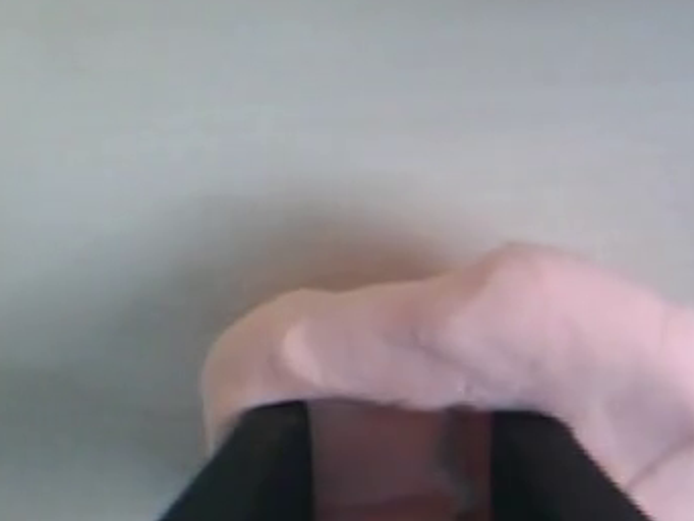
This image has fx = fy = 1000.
[INFO] depth reading for the spot at x=204, y=233: 13.3cm
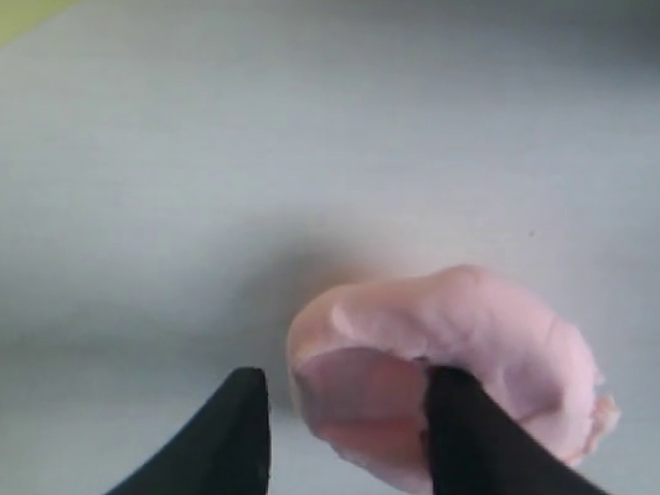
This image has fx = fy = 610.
[INFO] depth reading for the spot at x=254, y=371: 11.5cm
